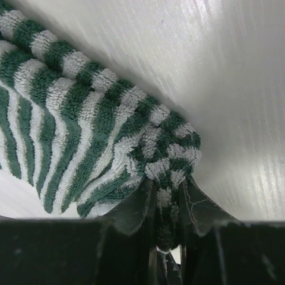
[INFO] approach-axis distance from fingertips to the towel @ column 69, row 113 (cm): 1.0
